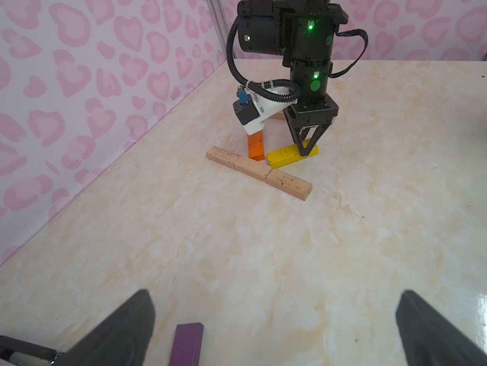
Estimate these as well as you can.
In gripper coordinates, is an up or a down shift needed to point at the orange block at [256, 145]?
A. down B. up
A
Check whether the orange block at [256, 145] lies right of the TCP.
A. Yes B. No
B
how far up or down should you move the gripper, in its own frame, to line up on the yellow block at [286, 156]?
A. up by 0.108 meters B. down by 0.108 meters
B
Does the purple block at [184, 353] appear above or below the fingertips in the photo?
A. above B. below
B
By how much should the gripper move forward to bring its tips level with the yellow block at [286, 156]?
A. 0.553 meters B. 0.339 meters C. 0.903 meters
B
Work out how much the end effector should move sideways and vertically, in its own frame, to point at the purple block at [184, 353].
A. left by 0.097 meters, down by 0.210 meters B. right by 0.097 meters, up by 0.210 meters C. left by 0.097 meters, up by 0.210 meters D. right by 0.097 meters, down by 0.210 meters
A
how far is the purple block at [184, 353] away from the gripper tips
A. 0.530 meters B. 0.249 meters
B
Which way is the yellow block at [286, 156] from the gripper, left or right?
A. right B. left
A
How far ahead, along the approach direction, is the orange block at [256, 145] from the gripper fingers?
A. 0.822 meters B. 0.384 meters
B
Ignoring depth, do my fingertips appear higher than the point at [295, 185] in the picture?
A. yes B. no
B
